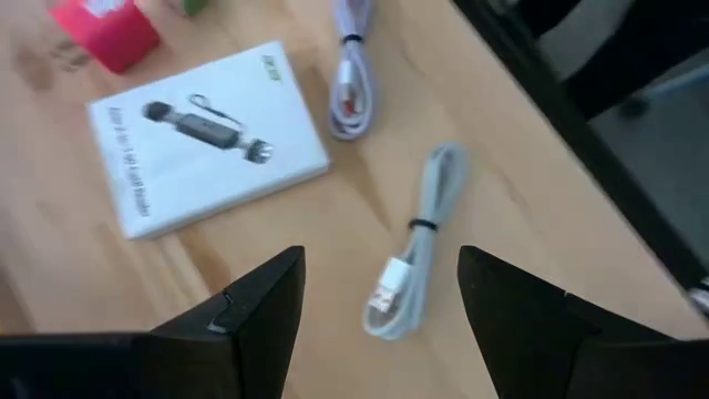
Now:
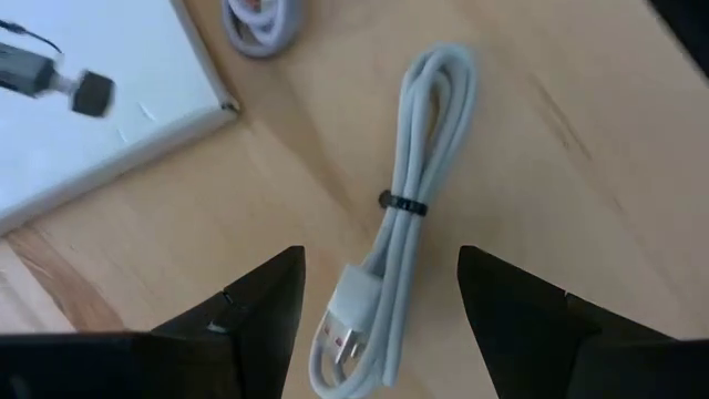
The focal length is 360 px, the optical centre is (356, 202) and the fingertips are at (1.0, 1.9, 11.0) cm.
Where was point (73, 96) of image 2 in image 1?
[247, 152]
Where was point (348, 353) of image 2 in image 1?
[390, 306]
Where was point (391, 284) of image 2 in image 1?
[418, 270]
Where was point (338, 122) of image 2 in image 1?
[386, 179]
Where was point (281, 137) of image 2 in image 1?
[353, 185]
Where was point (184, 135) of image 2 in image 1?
[301, 178]
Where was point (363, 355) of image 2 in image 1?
[399, 309]
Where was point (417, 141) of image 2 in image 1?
[434, 188]
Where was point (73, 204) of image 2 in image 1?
[223, 214]
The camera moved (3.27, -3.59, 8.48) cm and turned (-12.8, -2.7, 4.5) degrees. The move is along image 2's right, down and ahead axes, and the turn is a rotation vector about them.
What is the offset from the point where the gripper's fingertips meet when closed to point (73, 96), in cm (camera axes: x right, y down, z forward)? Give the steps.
Same point in image 1: (247, 152)
Lens distortion: small
Corrected for the turn = (247, 152) rotated by (12.8, 2.7, -4.5) degrees = (253, 76)
Shift in x = 253 − 73 = 180 px
Pixels from centre = 253 − 356 = -103 px
Depth = (focal length × move right − pixels from centre × move ahead) ÷ shift = (360 × 3.27 − (-103) × 8.48) ÷ 180 = (1177.2 − (-873.44)) ÷ 180 = 2050.64 ÷ 180 = 11.4 cm
Right of the camera = (x − centre x) × depth ÷ focal length = (73 − 356) × 11.4 ÷ 360 = -9.0 cm
Down from the camera = (y − centre y) × depth ÷ focal length = (96 − 202) × 11.4 ÷ 360 = -3.4 cm
Offset = (right, down, depth) − fingertips = (-9.0, -3.4, 11.4) − (1.0, 1.9, 11.0) = (-10.0, -5.3, 0.4) cm
Between the fingers? no
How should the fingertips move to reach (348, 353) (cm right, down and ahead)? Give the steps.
Same point in image 1: (390, 306)
Lens distortion: small
Corrected for the turn = (390, 306) rotated by (12.8, 2.7, -4.5) degrees = (410, 220)
Shift in y = 220 − 353 = -133 px
Pixels from centre = 220 − 202 = 18 px
Depth = (focal length × move down − pixels from centre × move ahead) ÷ shift = (360 × (-3.59) − 18 × 8.48) ÷ (-133) = (-1292.4 − 152.64) ÷ (-133) = -1445.04 ÷ (-133) = 10.9 cm
Right of the camera = (x − centre x) × depth ÷ focal length = (348 − 356) × 10.9 ÷ 360 = -0.2 cm
Down from the camera = (y − centre y) × depth ÷ focal length = (353 − 202) × 10.9 ÷ 360 = 4.6 cm
Offset = (right, down, depth) − fingertips = (-0.2, 4.6, 10.9) − (1.0, 1.9, 11.0) = (-1.2, 2.7, -0.1) cm
Between the fingers? no
